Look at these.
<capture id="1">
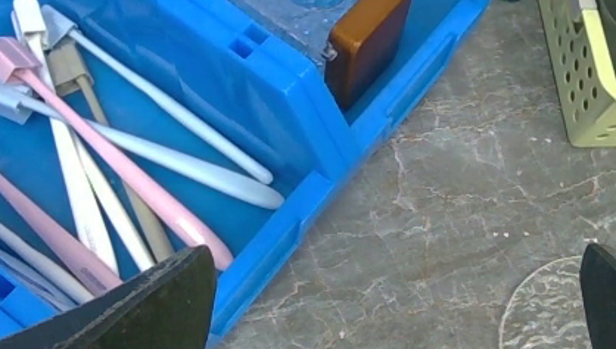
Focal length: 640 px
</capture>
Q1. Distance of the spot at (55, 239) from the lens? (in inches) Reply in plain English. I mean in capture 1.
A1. Looking through the camera, the spot at (55, 239) is about 14.4in away.

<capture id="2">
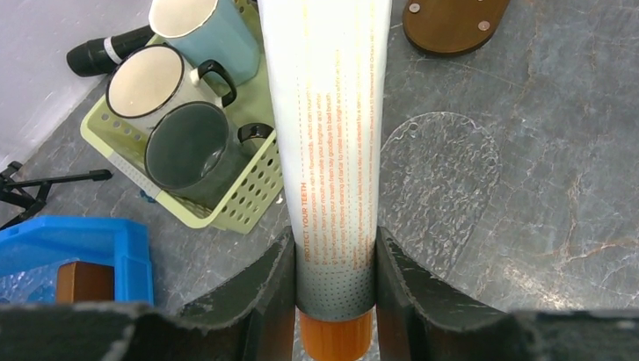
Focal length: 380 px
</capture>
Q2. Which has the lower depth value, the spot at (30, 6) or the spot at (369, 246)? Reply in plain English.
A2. Comparing how far the spot at (30, 6) and the spot at (369, 246) are from the camera, the nearer is the spot at (369, 246).

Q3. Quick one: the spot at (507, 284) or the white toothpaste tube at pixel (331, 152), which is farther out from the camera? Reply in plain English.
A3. Comparing the spot at (507, 284) and the white toothpaste tube at pixel (331, 152), the more distant object is the spot at (507, 284).

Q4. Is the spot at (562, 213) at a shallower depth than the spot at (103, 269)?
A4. Yep

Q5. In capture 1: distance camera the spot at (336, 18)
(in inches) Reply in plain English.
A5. The spot at (336, 18) is at a depth of 14.4in.

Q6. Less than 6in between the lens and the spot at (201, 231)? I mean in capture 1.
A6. Nope

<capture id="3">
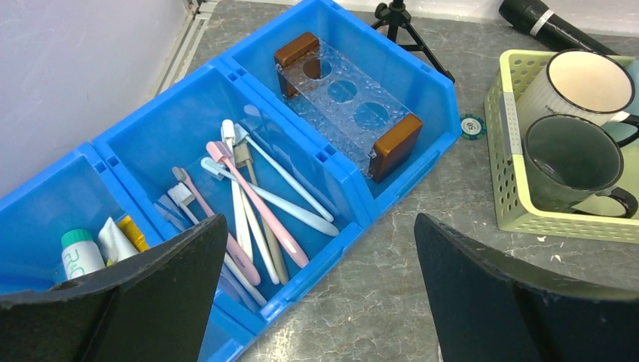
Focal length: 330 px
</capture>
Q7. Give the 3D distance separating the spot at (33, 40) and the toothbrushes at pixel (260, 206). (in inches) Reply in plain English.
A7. Measured in 3D, the distance from the spot at (33, 40) to the toothbrushes at pixel (260, 206) is 11.7in.

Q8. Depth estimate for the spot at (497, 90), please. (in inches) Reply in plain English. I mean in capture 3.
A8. The camera sees the spot at (497, 90) at a depth of 15.6in.

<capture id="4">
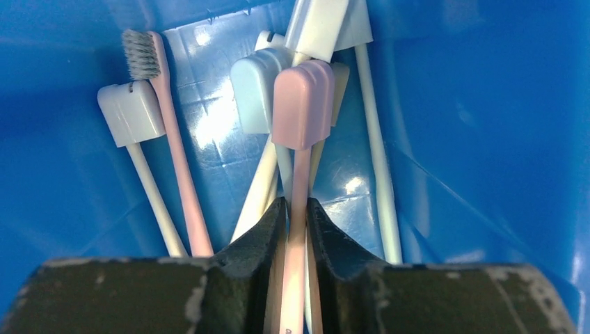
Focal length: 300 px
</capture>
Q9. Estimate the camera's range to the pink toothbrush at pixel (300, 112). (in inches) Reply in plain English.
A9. Judging by eye, the pink toothbrush at pixel (300, 112) is 3.9in from the camera.

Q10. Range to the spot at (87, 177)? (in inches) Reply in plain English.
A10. The camera sees the spot at (87, 177) at a depth of 4.8in.

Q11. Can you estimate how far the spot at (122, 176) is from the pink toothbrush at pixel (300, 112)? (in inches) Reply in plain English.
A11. Between the pink toothbrush at pixel (300, 112) and the spot at (122, 176), the distance is 3.8in.

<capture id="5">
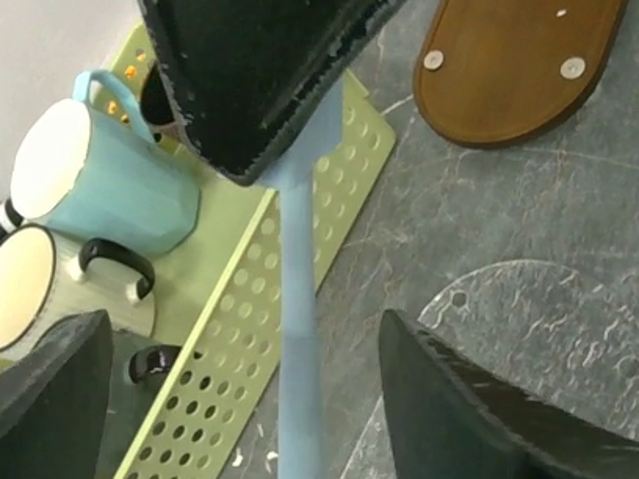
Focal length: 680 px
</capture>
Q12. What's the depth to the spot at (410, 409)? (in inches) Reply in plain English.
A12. From where the picture was taken, the spot at (410, 409) is about 4.8in away.

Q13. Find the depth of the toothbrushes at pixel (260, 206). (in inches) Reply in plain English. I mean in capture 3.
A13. The camera is separated from the toothbrushes at pixel (260, 206) by 14.6in.

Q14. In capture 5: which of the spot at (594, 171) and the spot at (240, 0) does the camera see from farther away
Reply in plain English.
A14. Measured from the camera, the farther of the spot at (594, 171) and the spot at (240, 0) is the spot at (594, 171).

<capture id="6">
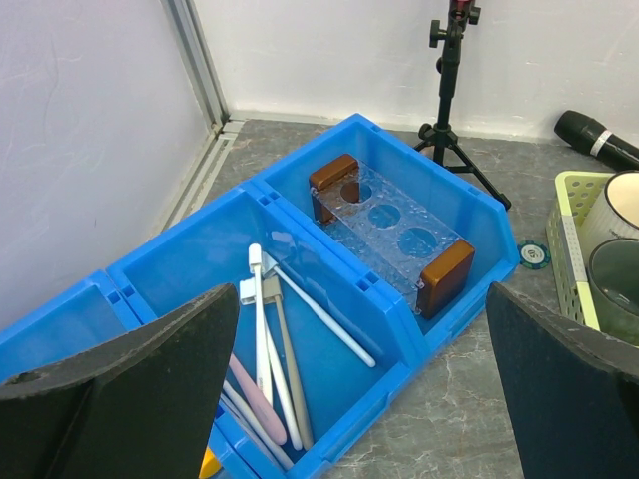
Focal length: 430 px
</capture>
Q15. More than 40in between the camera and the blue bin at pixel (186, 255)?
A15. Nope

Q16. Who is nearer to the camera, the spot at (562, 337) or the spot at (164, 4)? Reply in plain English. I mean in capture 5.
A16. From the camera's viewpoint, the closer of the spot at (562, 337) and the spot at (164, 4) is the spot at (164, 4).

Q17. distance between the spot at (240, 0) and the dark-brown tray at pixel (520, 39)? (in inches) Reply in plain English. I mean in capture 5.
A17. The segment joining the spot at (240, 0) and the dark-brown tray at pixel (520, 39) has a length of 12.2in.

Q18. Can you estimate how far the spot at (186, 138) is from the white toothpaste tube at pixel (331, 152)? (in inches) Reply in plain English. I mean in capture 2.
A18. The white toothpaste tube at pixel (331, 152) and the spot at (186, 138) are 12.4in apart.

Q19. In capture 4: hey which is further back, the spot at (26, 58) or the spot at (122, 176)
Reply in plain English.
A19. Out of the spot at (26, 58) and the spot at (122, 176), the one further from the camera is the spot at (122, 176).

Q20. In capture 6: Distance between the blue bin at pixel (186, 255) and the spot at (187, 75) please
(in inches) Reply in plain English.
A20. The direct distance between the blue bin at pixel (186, 255) and the spot at (187, 75) works out to 13.6in.

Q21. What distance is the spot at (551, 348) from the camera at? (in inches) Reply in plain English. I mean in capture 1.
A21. The distance between the lens and the spot at (551, 348) is 14.4in.

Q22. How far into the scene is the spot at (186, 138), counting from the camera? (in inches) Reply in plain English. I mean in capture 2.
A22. The camera sees the spot at (186, 138) at a depth of 15.5in.

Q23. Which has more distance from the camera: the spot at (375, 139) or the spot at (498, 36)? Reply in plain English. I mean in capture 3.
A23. Depth comparison of the spot at (498, 36) and the spot at (375, 139): the farther is the spot at (498, 36).

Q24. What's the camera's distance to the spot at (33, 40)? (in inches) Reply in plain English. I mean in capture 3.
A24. From the lens, the spot at (33, 40) is about 13.5in away.

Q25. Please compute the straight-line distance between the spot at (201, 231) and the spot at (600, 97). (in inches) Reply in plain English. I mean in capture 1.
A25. Measured point to point, the spot at (201, 231) and the spot at (600, 97) are 9.7in apart.

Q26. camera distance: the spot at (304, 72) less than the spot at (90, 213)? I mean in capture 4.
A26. Yep

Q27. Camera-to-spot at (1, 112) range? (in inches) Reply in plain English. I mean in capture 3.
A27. The spot at (1, 112) sits 12.7in from the camera.

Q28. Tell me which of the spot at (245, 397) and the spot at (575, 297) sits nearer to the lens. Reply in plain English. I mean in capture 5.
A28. Of the two, the spot at (245, 397) and the spot at (575, 297), the one nearest the camera is the spot at (575, 297).

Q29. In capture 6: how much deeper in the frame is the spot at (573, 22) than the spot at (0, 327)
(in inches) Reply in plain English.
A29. Seen from the camera, the spot at (573, 22) lies further off than the spot at (0, 327) by about 2.8in.

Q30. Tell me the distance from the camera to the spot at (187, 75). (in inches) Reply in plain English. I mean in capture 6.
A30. The range from the camera to the spot at (187, 75) is 25.7in.

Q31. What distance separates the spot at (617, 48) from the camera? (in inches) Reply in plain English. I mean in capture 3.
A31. The z-distance from the camera to the spot at (617, 48) is 19.5in.

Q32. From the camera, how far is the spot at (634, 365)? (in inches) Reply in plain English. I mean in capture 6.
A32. In camera coordinates, the spot at (634, 365) has a depth of 2.8in.

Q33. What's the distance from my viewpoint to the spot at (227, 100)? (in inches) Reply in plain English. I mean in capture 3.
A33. The spot at (227, 100) appears at a camera distance of 15.3in.

